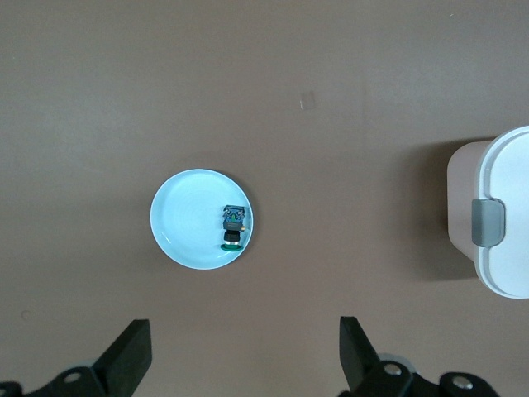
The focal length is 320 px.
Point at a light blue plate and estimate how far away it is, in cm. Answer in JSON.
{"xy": [188, 206], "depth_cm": 58.3}
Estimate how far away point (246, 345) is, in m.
0.635
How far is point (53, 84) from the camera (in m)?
0.550
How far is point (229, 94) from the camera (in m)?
0.544
